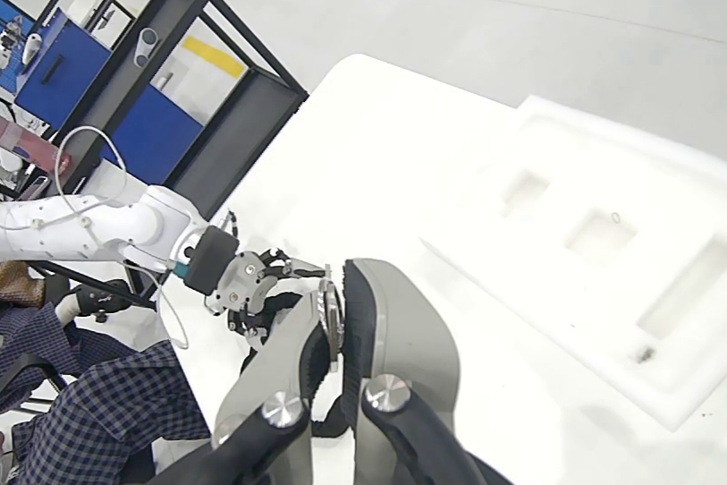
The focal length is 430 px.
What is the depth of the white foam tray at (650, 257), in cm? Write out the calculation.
Actual size ≈ 20.6 cm
Opposite edges: (550, 338), (692, 149)
Size in pixels = √((692 − 550)² + (338 − 149)²) = 236 px
Distance from the camera = focal length × actual size ÷ size in pixels = 430 × 20.6 ÷ 236 = 37.5 cm
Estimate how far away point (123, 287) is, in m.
1.261
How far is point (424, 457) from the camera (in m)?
0.076
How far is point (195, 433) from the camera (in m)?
0.997
